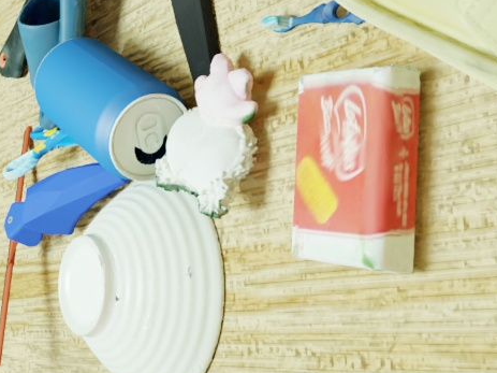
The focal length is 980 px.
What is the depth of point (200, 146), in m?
0.667
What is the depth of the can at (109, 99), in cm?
78.4
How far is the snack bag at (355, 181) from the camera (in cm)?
56.7
